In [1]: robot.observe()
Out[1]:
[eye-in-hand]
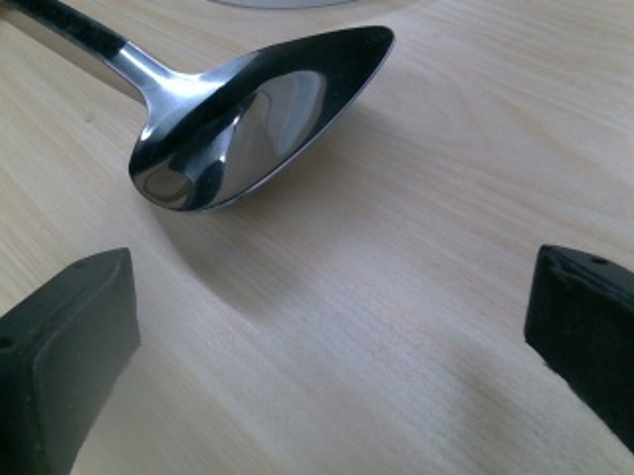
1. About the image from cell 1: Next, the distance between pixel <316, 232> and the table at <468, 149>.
Just about 2.5 inches.
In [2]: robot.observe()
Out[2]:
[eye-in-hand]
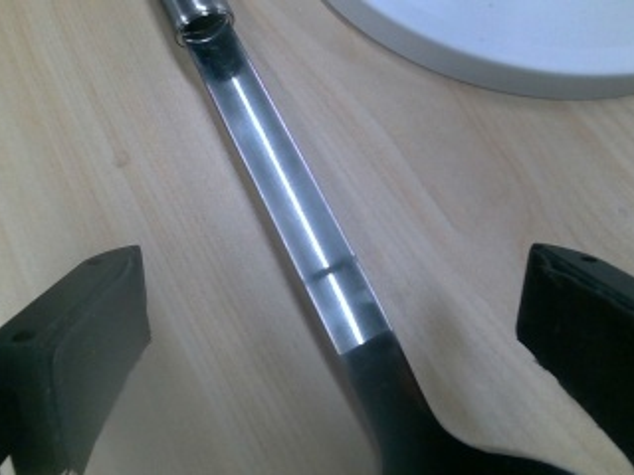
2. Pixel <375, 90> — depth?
5.9 inches, roughly.
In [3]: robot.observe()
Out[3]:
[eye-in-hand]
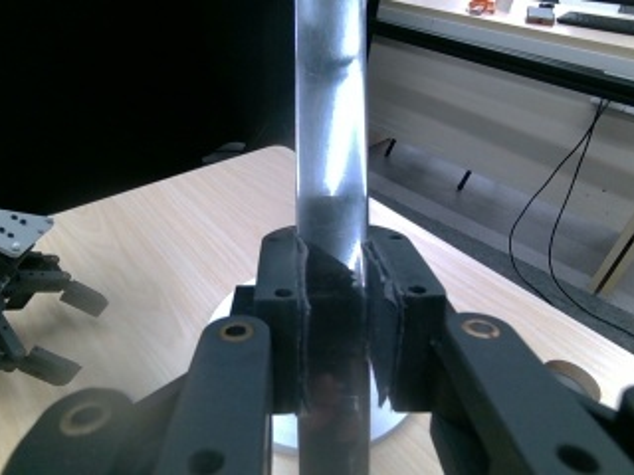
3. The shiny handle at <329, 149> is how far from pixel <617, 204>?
61.3 inches or so.
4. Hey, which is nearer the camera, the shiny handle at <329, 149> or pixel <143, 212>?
Should be the shiny handle at <329, 149>.
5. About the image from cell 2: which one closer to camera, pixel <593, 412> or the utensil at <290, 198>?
pixel <593, 412>
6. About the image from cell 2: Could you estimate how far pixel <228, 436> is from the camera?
The depth is 4.5 inches.
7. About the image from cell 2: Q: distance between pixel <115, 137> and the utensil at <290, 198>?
2.5 inches or so.
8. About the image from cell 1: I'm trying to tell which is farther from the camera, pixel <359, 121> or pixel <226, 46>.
It's pixel <226, 46>.
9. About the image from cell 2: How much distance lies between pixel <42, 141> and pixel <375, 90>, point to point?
Roughly 4.5 inches in a straight line.
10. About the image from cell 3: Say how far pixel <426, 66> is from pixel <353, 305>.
That's roughly 65.3 inches.
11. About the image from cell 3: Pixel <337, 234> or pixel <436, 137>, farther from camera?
Pixel <436, 137> sits farther back.
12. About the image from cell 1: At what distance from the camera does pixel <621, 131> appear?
6.2 inches, roughly.
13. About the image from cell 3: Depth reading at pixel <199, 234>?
21.3 inches or so.
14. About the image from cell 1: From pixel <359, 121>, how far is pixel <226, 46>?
About 3.2 inches.
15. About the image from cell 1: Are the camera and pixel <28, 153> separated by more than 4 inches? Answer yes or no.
yes
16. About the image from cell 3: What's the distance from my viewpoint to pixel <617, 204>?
About 53.3 inches.
